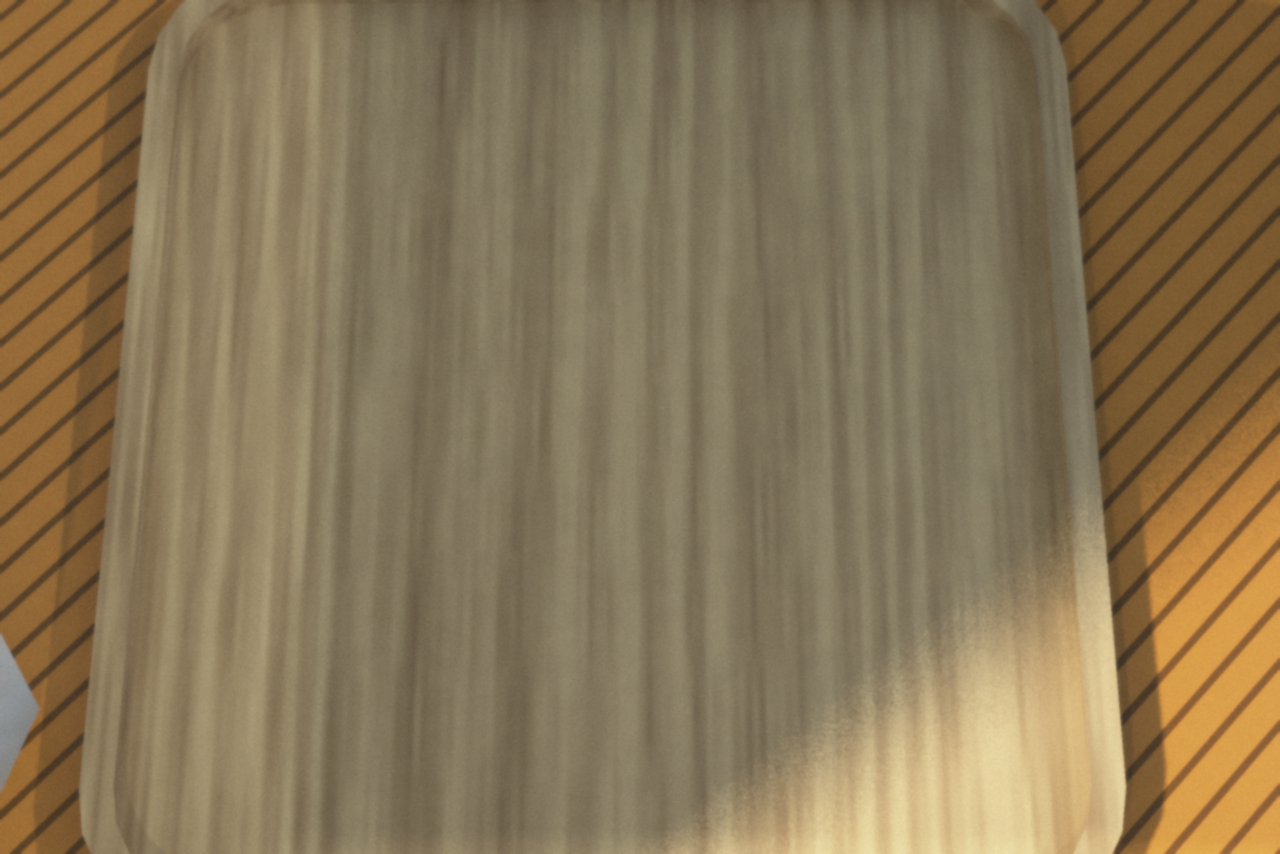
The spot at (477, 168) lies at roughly 28 inches from the camera.
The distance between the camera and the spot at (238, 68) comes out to 28 inches.
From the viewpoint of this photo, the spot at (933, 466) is 26 inches away.
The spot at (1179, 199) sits 27 inches from the camera.
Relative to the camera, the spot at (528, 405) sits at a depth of 26 inches.
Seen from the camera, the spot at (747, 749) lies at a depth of 25 inches.
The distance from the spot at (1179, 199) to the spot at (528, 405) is 7 inches.
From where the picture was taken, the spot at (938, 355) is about 27 inches away.
